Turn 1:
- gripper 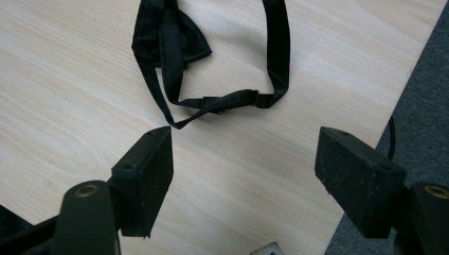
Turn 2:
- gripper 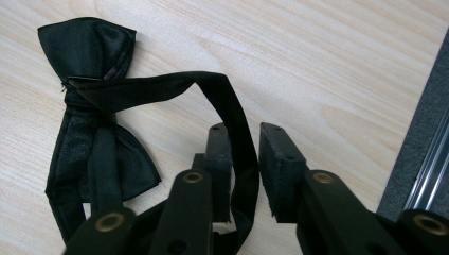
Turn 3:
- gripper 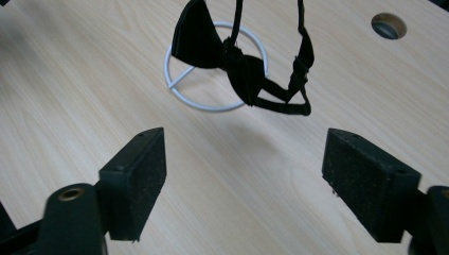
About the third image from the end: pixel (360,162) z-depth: 72 millimetres.
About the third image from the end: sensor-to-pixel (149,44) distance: 156 millimetres.
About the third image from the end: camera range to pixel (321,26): 156 millimetres.
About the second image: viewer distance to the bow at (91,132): 118 millimetres.
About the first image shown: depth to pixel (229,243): 155 millimetres.
